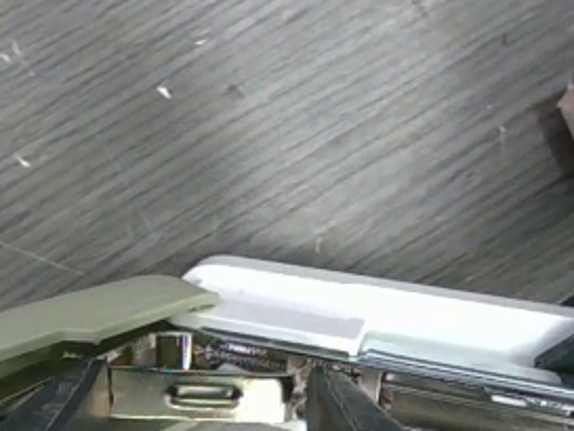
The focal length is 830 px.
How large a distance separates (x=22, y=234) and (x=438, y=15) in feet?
0.35

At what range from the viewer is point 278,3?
186mm

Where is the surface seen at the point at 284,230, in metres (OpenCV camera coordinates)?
(-0.001, 0.004, 0.192)

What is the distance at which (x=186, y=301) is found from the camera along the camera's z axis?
15.4cm

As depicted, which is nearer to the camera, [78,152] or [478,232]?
[78,152]

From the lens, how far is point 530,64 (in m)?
0.20

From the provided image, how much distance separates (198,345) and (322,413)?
0.04m

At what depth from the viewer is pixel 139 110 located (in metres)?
0.18

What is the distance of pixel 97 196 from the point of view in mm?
183

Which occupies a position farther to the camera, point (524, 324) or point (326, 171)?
point (326, 171)

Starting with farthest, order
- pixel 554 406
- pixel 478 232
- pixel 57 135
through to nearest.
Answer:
pixel 478 232
pixel 57 135
pixel 554 406

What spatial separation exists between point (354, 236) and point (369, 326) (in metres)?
0.04

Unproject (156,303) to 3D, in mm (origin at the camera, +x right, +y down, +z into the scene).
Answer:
(-24, 16, 151)

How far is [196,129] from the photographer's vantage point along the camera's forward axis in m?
0.18

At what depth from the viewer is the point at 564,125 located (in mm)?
203

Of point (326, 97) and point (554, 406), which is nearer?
point (554, 406)

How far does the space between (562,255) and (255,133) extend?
8.1cm

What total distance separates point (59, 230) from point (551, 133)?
11.7 centimetres

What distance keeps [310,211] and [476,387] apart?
2.37 inches

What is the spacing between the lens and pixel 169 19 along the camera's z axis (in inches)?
7.15

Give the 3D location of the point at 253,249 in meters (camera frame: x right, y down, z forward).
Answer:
(-0.008, 0.008, 0.191)

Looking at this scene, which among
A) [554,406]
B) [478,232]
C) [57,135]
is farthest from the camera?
[478,232]

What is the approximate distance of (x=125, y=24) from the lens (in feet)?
0.59
